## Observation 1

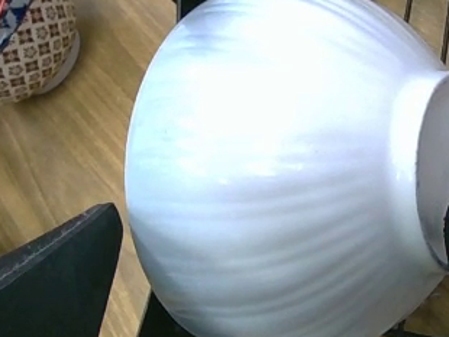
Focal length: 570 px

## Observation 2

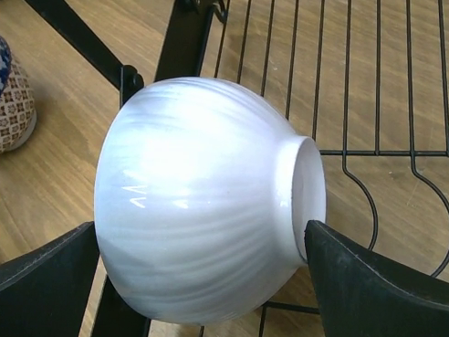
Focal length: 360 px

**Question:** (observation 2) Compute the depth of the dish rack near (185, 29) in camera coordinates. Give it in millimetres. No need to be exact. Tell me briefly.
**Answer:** Close to 230 millimeters.

